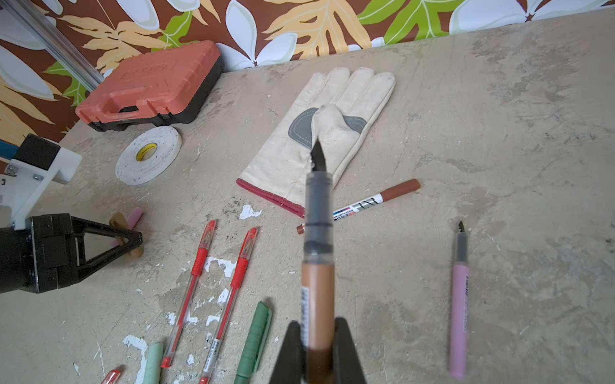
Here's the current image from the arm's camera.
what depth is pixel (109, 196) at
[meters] 0.409 meters
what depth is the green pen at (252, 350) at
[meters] 0.216 meters
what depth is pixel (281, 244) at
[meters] 0.276 meters
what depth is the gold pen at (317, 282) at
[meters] 0.085 meters
